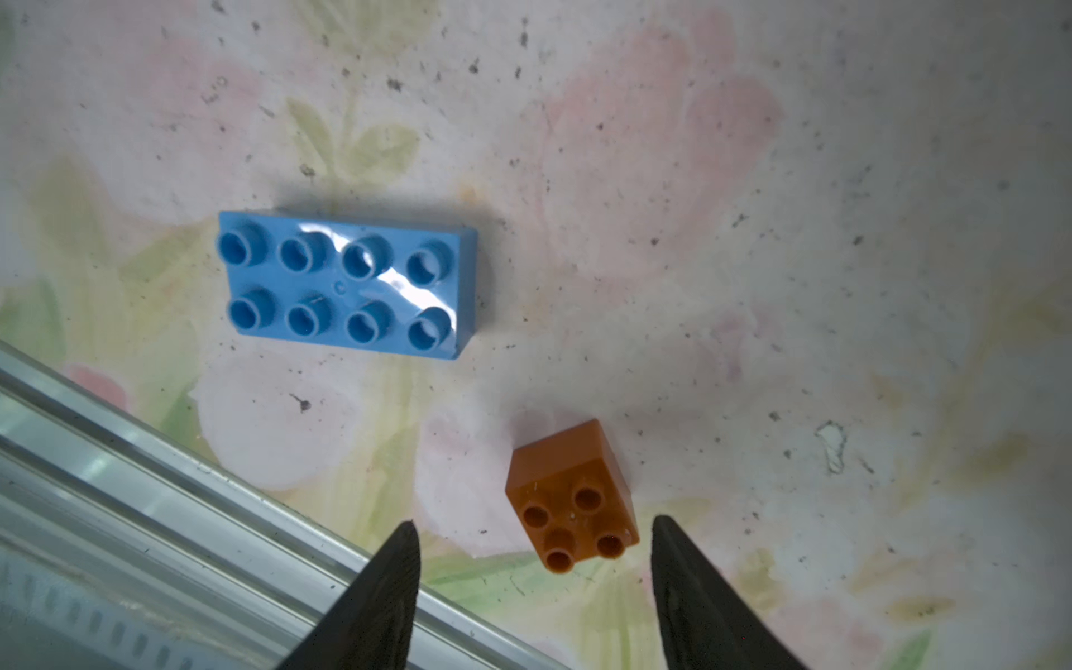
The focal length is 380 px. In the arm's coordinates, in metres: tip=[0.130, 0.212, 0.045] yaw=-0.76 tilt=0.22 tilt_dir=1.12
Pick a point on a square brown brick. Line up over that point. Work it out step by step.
Square brown brick: pixel (572, 499)
Going straight down, the gripper lands at: (536, 500)
Gap right in the picture ≈ 0.010 m
Gap up in the picture ≈ 0.003 m
Picture right, in the arm's axes = (cos(yaw), sin(yaw)) = (cos(-0.76), sin(-0.76)) = (0.725, -0.689)
Picture up, in the arm's axes = (-sin(yaw), cos(yaw)) = (0.689, 0.725)
Move = gap right × picture right + gap up × picture up = 0.010 × (0.725, -0.689) + 0.003 × (0.689, 0.725) = (0.009, -0.005) m
Target = tip + move = (0.130, 0.212) + (0.009, -0.005) = (0.139, 0.207) m
Length of the move = √(0.009² + (-0.005)²) = 0.010 m
Lined up to begin with (within 0.02 m)? 0.010 < 0.02, so yes
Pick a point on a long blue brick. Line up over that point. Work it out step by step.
Long blue brick: pixel (349, 281)
Going straight down, the gripper lands at: (536, 500)
Gap right in the picture ≈ -0.050 m
Gap up in the picture ≈ 0.059 m
Picture right, in the arm's axes = (cos(yaw), sin(yaw)) = (cos(-0.76), sin(-0.76)) = (0.725, -0.689)
Picture up, in the arm's axes = (-sin(yaw), cos(yaw)) = (0.689, 0.725)
Move = gap right × picture right + gap up × picture up = -0.050 × (0.725, -0.689) + 0.059 × (0.689, 0.725) = (0.004, 0.077) m
Target = tip + move = (0.130, 0.212) + (0.004, 0.077) = (0.134, 0.289) m
Length of the move = √(0.004² + 0.077²) = 0.077 m
Lined up to begin with (within 0.02 m)? 0.077 ≥ 0.02, so no
